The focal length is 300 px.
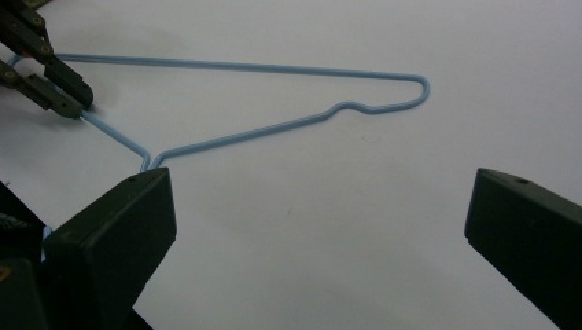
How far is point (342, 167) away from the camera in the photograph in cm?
20.9

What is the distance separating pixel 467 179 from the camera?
0.197 metres

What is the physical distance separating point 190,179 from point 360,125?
0.433 ft

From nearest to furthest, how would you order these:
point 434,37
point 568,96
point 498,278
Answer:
1. point 498,278
2. point 568,96
3. point 434,37

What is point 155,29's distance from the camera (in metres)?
0.308

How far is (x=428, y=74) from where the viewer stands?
24.7 centimetres

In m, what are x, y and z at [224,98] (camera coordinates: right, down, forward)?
(-0.055, -0.057, 0.252)

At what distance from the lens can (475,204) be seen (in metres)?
0.089

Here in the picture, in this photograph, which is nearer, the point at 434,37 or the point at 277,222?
the point at 277,222

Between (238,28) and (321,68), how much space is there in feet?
0.340

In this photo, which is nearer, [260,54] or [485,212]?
[485,212]

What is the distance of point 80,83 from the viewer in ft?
0.805

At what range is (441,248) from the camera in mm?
176

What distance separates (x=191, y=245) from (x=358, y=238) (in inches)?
4.16

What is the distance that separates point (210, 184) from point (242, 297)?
0.079 metres

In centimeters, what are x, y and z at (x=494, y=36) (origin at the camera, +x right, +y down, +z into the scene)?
(18.3, -11.5, 26.4)

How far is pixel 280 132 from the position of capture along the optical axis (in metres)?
0.228
